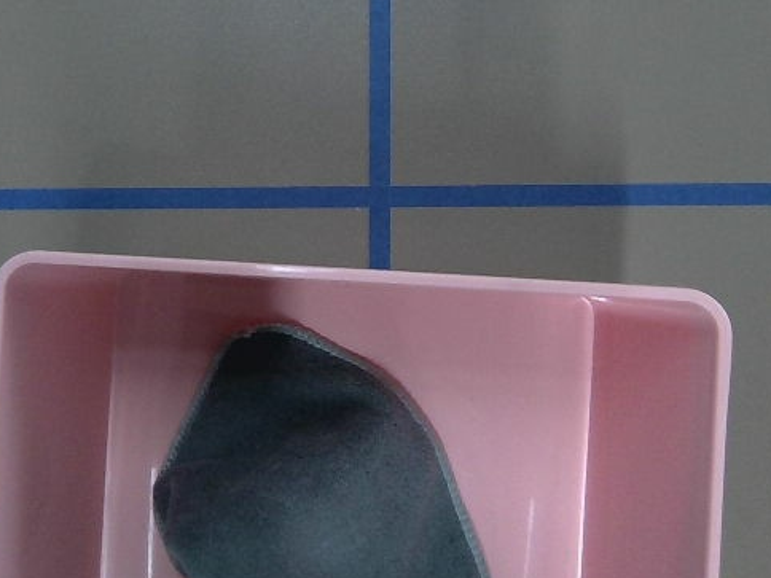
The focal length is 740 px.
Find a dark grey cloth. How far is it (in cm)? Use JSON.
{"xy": [309, 473], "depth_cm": 30.8}
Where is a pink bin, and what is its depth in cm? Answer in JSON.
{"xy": [51, 440], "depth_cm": 29.6}
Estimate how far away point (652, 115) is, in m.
0.338
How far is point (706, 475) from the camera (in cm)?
24.2
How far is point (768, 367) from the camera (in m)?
0.334
